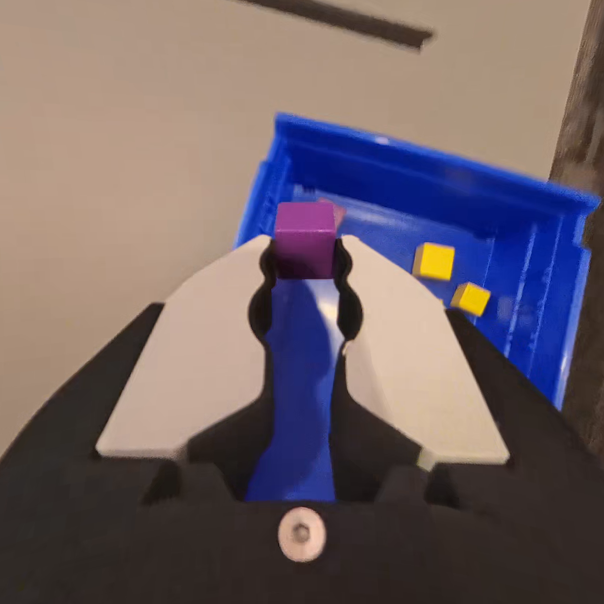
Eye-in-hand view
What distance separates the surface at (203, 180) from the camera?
About 338mm from the camera.
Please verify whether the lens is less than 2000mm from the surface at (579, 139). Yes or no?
yes
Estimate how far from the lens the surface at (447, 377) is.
77mm or so.
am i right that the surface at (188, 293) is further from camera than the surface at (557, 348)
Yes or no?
no
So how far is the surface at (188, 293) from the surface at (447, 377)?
63mm
